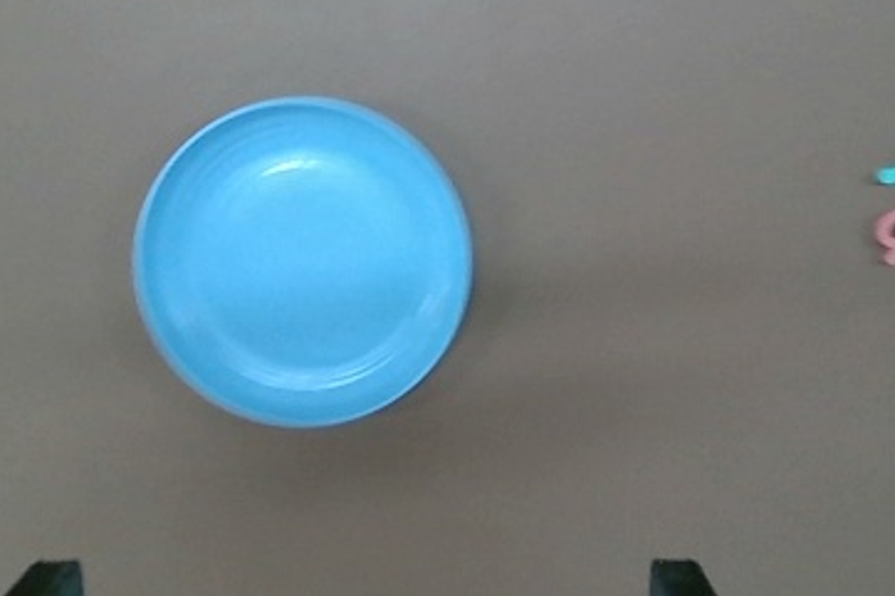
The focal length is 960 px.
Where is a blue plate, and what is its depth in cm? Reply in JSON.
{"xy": [305, 243], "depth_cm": 58.1}
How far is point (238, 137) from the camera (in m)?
0.567
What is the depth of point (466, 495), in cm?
61.2
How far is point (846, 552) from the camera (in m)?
0.625
